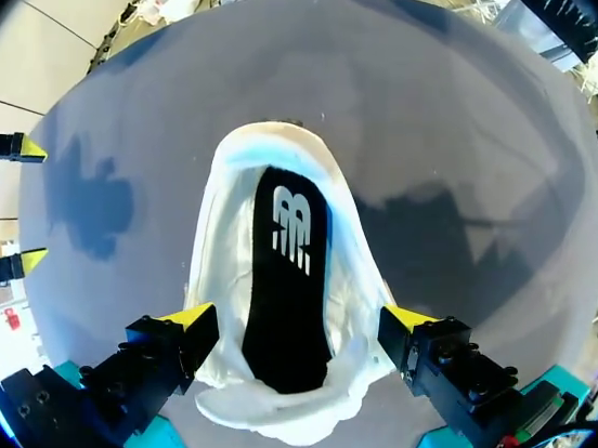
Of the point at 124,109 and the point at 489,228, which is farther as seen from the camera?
the point at 124,109

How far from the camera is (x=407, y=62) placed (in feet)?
0.61

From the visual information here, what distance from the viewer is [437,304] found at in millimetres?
189

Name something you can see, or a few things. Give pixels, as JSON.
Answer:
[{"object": "black insole", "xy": [284, 281]}]

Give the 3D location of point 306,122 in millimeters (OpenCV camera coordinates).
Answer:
(6, -94, 197)

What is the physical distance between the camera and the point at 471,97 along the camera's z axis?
178 millimetres

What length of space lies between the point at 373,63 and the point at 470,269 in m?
0.24

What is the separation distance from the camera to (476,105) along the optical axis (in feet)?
0.58

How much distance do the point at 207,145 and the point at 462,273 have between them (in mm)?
288

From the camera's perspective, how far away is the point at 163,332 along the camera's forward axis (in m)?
0.06

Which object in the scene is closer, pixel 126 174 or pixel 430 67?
pixel 430 67

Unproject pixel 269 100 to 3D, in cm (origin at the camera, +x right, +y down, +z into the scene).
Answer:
(-2.9, -12.2, 20.0)

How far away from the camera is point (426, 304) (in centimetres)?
19.0

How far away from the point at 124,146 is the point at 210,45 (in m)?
0.17

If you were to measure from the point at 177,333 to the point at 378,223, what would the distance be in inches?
6.89

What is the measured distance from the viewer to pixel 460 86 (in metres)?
0.18

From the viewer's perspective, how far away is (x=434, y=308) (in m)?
0.19
